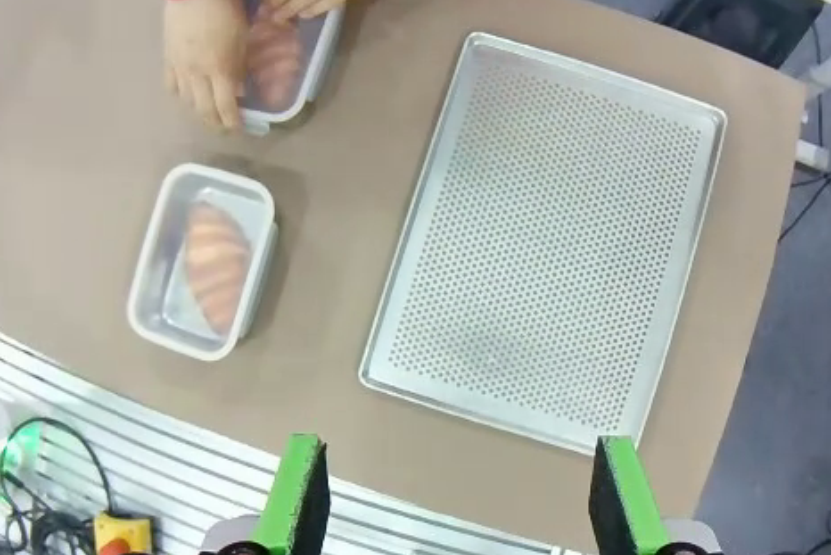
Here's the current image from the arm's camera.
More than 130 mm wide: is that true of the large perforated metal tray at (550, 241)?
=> yes
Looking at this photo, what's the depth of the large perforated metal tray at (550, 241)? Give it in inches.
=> 26.9 in or so.
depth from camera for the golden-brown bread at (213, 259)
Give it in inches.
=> Around 25.4 in.
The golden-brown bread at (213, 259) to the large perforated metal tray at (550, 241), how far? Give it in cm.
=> Close to 35.8 cm.
